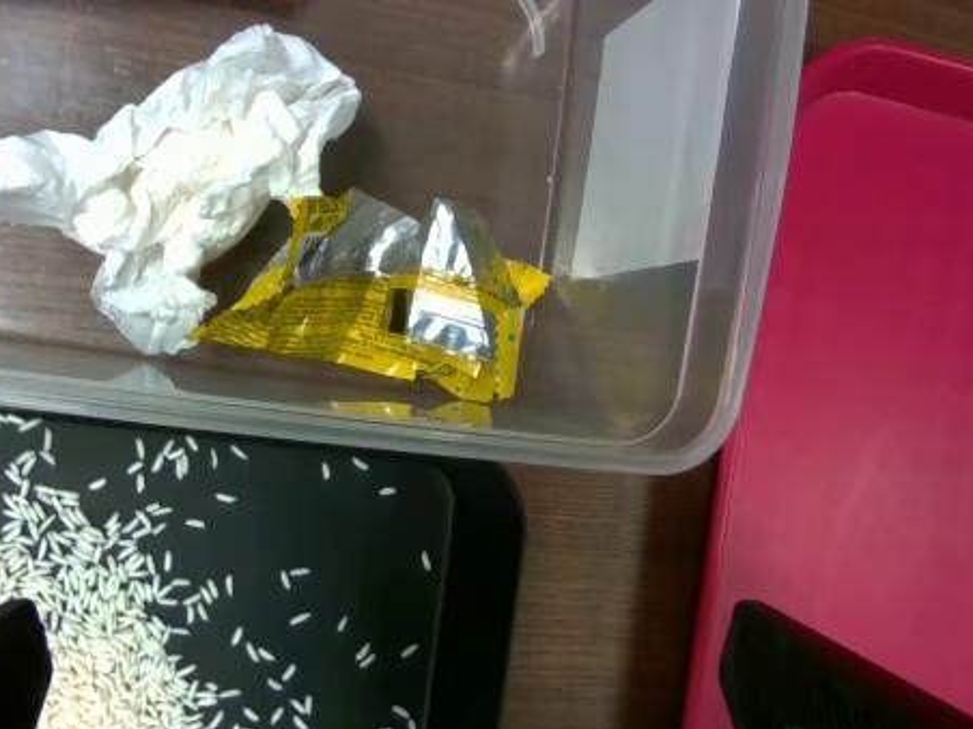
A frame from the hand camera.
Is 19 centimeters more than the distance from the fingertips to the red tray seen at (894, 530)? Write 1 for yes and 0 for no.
0
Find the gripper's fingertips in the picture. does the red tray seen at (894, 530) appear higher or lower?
higher
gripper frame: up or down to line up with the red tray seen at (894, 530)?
down
